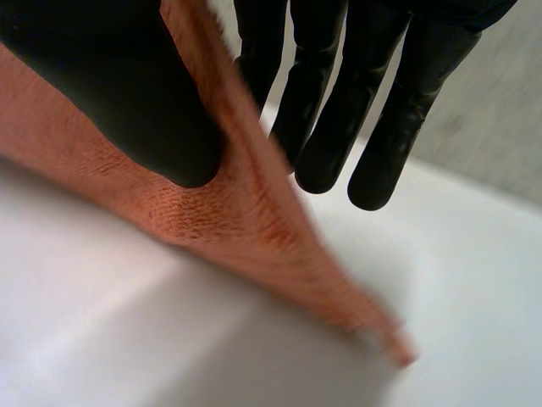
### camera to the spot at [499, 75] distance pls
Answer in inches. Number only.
17.9

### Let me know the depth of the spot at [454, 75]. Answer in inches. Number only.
19.0

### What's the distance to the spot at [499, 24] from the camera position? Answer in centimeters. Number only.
44.1

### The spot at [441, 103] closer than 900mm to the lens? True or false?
True.

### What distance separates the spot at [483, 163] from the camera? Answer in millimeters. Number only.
489

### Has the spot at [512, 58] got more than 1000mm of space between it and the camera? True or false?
False.

